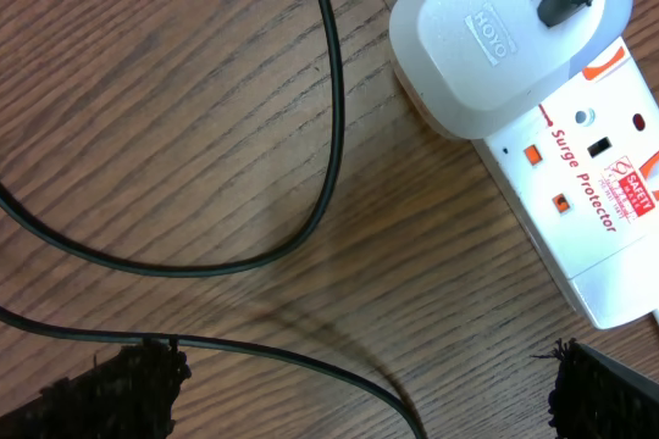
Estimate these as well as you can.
**Question:** At what distance from the camera does the white adapter located at [519, 74] appear? I need it in centimeters. Round it.
**Answer:** Around 11 centimeters.

**Question:** Should you shift left or right to be lined up with the white adapter located at [519, 74]?
**Answer:** Right, no doubt.

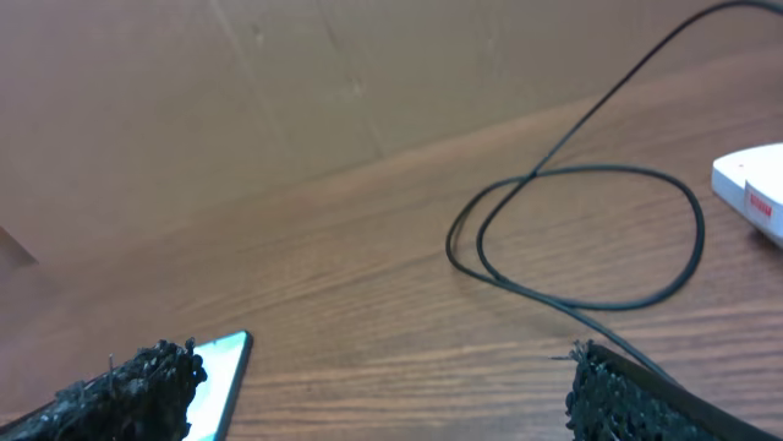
**Question:** At what distance from the camera does the white adapter appear? I need it in centimeters. Round it.
**Answer:** Around 24 centimeters.

**Question:** Should you shift left or right to be lined up with the white adapter?
**Answer:** Right, no doubt.

